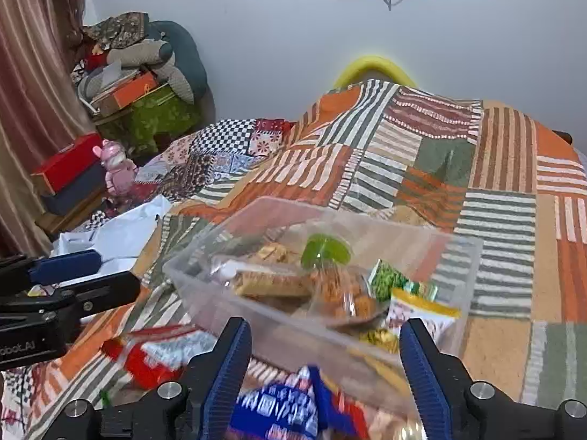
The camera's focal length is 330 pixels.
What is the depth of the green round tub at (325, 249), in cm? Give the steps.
True span ≈ 4.9 cm
Edges: (302, 252), (349, 247)
Span in pixels = √((349 − 302)² + (252 − 247)²) = 47 px
Distance from the camera = focal length × true span / span in pixels = 330 × 4.9 / 47 = 34.4 cm
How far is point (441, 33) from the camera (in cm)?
113.8
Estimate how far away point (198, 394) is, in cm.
7.6
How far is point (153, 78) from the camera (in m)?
1.361
